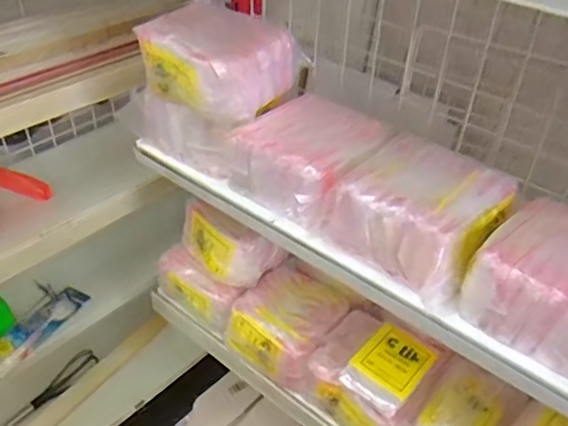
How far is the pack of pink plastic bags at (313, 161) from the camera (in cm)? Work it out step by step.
Edge pixels: (339, 104), (257, 200)
Physical size ≈ 16.7 cm
Apparent size = √((339 − 257)² + (200 − 104)²) = 126 px
Focal length ≈ 580 px
Depth = focal length × physical size ÷ apparent size = 580 × 16.7 ÷ 126 = 76.9 cm
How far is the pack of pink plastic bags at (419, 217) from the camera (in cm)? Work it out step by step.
Edge pixels: (326, 191), (463, 280)
Physical size ≈ 19.2 cm
Apparent size = √((463 − 326)² + (280 − 191)²) = 163 px
Depth = focal length × physical size ÷ apparent size = 580 × 19.2 ÷ 163 = 68.3 cm
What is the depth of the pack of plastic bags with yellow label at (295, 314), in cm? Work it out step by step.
Edge pixels: (314, 277), (250, 362)
Physical size ≈ 17.4 cm
Apparent size = √((314 − 250)² + (362 − 277)²) = 106 px
Depth = focal length × physical size ÷ apparent size = 580 × 17.4 ÷ 106 = 95.2 cm
